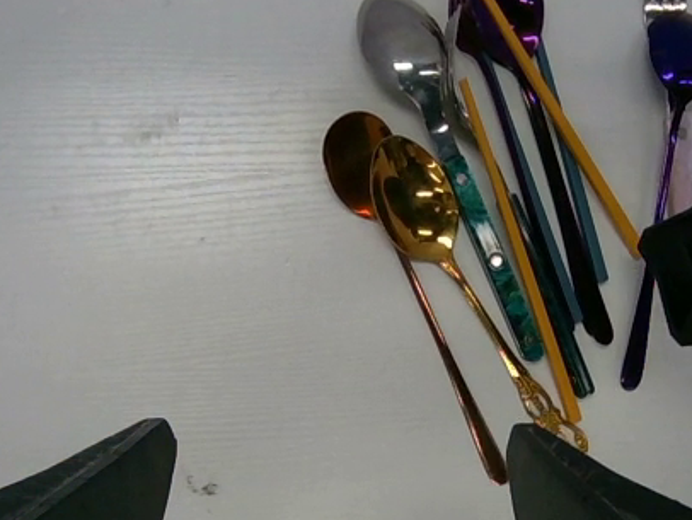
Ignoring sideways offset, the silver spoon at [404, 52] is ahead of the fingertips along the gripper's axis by 26 centimetres.
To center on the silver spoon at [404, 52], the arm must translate right.
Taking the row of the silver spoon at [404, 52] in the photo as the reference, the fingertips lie below it.
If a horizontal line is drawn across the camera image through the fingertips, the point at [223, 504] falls below it.
